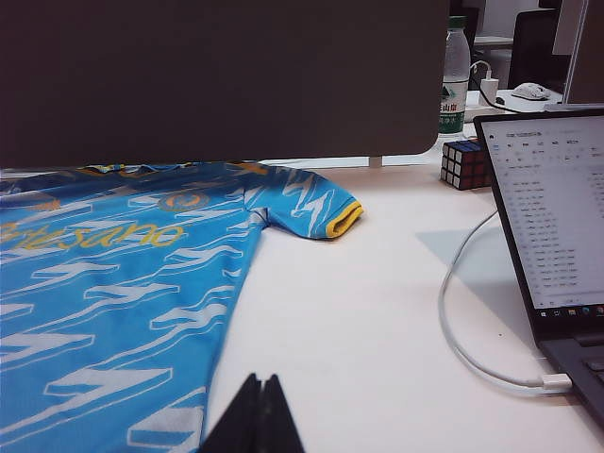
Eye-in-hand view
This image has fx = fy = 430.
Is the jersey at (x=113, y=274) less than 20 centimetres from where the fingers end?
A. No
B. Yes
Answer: A. No
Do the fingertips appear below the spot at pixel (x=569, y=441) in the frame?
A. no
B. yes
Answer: A. no
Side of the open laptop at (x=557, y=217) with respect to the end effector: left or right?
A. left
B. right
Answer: B. right
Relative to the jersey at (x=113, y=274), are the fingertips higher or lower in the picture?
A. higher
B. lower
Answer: B. lower
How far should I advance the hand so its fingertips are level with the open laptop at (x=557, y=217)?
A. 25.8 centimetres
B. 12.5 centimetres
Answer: A. 25.8 centimetres
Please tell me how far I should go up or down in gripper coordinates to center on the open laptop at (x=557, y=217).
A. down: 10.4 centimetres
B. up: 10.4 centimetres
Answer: A. down: 10.4 centimetres
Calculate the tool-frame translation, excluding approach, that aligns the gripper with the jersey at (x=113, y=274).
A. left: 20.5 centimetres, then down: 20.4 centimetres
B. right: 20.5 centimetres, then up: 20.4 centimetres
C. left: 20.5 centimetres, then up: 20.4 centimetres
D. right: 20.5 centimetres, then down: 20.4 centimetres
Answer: A. left: 20.5 centimetres, then down: 20.4 centimetres
